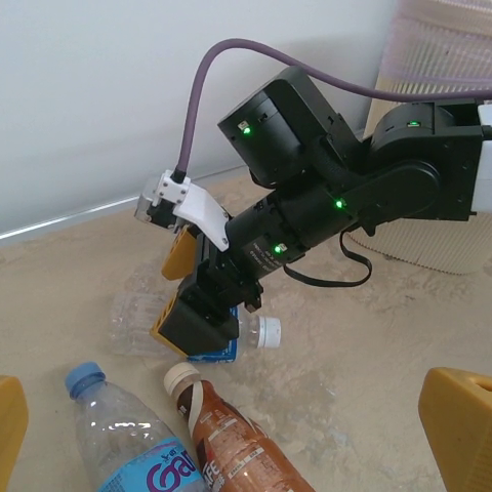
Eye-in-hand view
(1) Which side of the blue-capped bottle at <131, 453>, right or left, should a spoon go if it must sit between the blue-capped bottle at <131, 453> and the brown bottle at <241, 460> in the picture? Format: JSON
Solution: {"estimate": "right"}
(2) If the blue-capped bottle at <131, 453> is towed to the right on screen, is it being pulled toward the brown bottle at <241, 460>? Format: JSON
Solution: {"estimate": "yes"}
